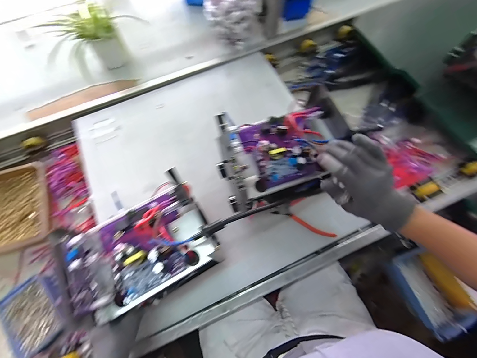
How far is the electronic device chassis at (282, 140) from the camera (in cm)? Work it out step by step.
Endpoints: (217, 168), (348, 124)
Actual size ~ 25.3 cm
Size in the image = sqrt((348 - 217)**2 + (168 - 124)**2) = 138 px
Focal length ~ 230 px
Distance from the camera = focal length * actual size / size in the image = 230 * 25.3 / 138 = 42.2 cm
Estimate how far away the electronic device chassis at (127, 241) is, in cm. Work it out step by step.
Endpoints: (59, 288), (203, 212)
Actual size ~ 25.9 cm
Size in the image = sqrt((203 - 59)**2 + (288 - 212)**2) = 163 px
Distance from the camera = focal length * actual size / size in the image = 230 * 25.9 / 163 = 36.5 cm
